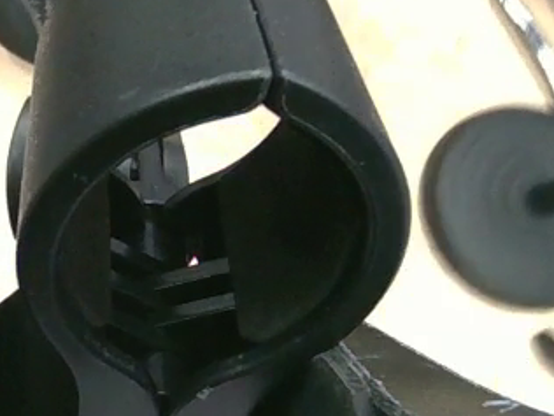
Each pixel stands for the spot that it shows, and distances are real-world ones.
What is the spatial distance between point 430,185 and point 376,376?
34.1 cm

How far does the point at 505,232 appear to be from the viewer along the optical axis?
16.49 inches

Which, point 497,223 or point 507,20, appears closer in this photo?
point 497,223

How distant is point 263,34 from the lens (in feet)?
0.272

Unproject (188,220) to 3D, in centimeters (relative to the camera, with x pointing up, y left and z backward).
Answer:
(-0.2, 1.4, -12.3)

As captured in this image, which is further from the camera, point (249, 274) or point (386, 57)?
point (386, 57)

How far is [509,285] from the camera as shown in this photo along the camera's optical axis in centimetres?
41.7

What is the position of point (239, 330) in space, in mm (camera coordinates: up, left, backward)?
(-17, 6, -109)

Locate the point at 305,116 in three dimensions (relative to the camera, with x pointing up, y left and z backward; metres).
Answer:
(0.010, -0.003, -0.082)

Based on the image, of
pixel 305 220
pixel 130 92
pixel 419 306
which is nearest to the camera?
pixel 130 92

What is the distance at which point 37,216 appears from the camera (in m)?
0.082

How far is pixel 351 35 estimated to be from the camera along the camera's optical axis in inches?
17.30

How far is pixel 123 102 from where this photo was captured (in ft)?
0.258

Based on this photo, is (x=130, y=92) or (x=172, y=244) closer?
(x=130, y=92)

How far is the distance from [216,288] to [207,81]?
0.145 feet

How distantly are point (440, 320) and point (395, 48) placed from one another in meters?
0.151

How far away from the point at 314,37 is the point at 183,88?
19 millimetres

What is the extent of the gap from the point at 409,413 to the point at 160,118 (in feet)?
0.125

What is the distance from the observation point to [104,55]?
0.085 metres

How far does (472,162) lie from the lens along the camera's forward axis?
423mm

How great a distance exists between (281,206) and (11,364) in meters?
0.054

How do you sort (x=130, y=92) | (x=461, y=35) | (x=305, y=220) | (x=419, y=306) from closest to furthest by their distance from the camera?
(x=130, y=92) < (x=305, y=220) < (x=419, y=306) < (x=461, y=35)

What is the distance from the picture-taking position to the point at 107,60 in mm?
84
